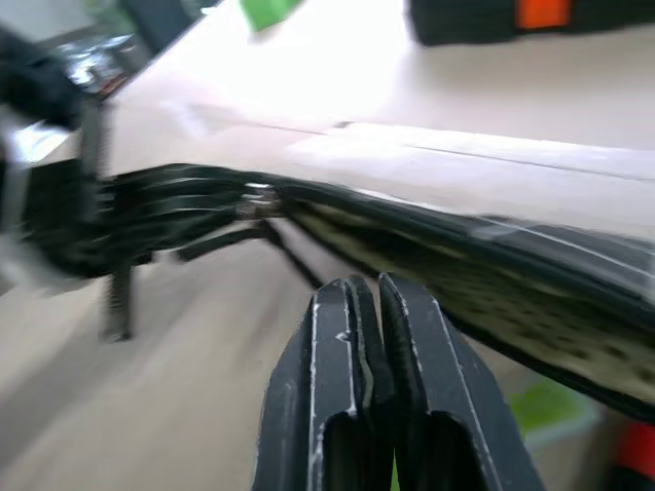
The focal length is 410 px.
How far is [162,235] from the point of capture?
0.186 m

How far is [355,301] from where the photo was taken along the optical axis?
0.262ft

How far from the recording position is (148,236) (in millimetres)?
188

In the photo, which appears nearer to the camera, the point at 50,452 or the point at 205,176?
the point at 205,176

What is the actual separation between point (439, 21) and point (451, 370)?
0.351 m

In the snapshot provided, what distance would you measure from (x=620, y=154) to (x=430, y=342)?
0.737ft

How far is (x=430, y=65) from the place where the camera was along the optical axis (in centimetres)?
34.0

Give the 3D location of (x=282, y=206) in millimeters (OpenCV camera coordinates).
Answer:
(-18, -15, 160)

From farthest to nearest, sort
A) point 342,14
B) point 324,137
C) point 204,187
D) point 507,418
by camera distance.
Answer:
1. point 342,14
2. point 324,137
3. point 204,187
4. point 507,418

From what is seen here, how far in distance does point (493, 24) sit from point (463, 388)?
1.124ft

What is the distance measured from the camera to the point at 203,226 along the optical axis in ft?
0.614

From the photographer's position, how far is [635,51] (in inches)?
10.50

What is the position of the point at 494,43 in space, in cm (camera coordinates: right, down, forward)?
(13.5, -16.3, 32.5)

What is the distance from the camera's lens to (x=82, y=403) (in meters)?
0.271

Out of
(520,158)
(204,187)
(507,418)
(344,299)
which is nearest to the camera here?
(507,418)

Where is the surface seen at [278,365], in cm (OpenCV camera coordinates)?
(-0.8, 2.0, 6.8)

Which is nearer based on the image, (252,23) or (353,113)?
(353,113)

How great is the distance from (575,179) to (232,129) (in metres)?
0.300

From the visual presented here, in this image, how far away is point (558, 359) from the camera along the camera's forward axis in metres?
0.111

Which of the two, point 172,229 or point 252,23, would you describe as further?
point 252,23

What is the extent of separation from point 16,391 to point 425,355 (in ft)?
1.192

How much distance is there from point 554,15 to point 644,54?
6.6 cm

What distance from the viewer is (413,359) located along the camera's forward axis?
0.212ft
